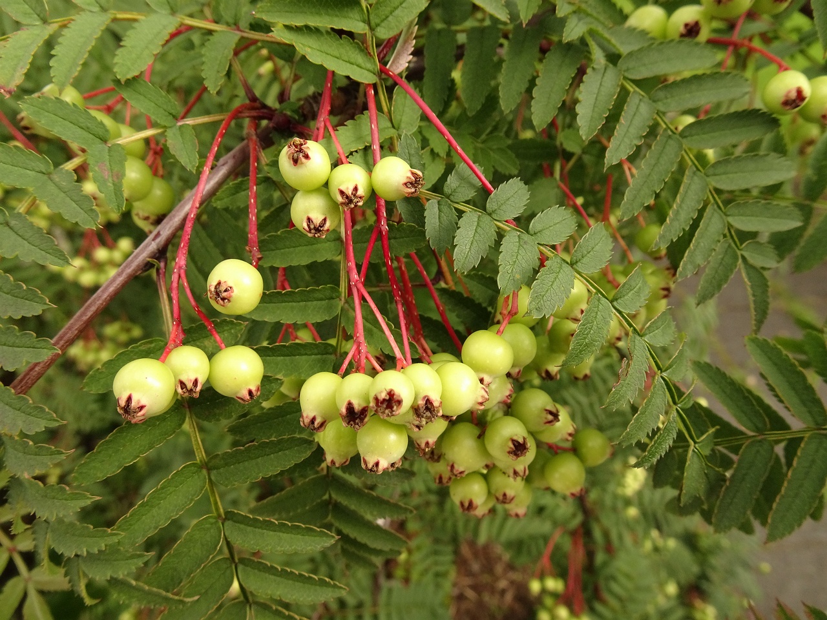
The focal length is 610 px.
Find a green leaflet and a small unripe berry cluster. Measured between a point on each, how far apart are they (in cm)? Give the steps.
Green leaflet: at (127, 445), depth ≈ 9.9 cm
Small unripe berry cluster: at (340, 185), depth ≈ 9.2 cm
Gap in the image plane ≈ 5.4 cm
Depth gap = 9.9 − 9.2 = 0.7 cm
Total distance = √(gap in the image plane² + depth gap²) = √(5.4² + 0.7²) = 5.4 cm
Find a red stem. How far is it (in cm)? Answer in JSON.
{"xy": [384, 223], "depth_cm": 9.8}
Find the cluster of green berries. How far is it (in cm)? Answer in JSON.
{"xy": [467, 414], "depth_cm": 11.7}
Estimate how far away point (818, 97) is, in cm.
11.7
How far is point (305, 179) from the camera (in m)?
0.093
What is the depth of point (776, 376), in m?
0.121
